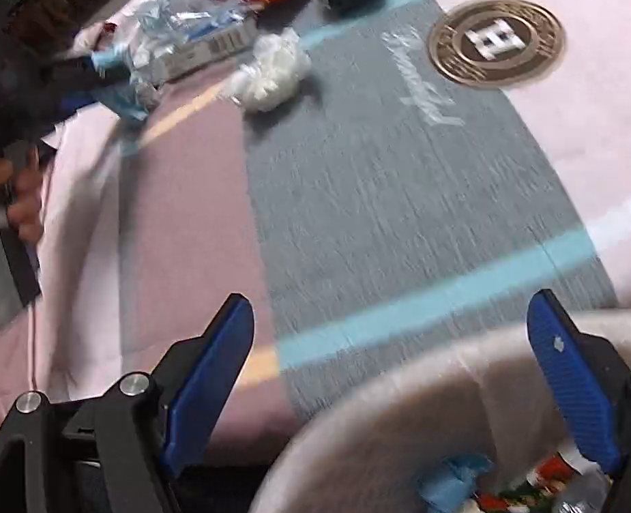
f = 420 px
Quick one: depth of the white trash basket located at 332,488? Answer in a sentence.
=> From where the picture was taken, the white trash basket located at 332,488 is about 18.7 centimetres away.
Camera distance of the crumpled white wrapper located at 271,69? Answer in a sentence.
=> The estimated depth of the crumpled white wrapper located at 271,69 from the camera is 23.8 centimetres.
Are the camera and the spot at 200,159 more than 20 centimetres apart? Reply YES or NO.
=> YES.
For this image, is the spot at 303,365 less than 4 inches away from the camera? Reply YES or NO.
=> NO.
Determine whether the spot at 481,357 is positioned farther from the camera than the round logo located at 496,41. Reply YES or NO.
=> NO.
